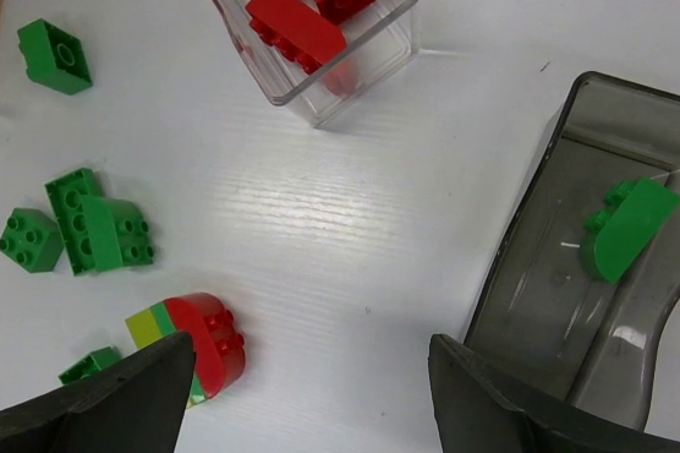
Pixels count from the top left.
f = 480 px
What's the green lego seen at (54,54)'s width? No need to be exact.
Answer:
roughly 37 millimeters
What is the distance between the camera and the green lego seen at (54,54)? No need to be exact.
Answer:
roughly 286 millimeters
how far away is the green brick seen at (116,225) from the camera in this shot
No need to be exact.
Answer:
roughly 281 millimeters
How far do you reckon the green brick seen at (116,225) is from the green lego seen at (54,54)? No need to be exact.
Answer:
roughly 112 millimeters
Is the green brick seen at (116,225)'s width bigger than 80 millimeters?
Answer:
no
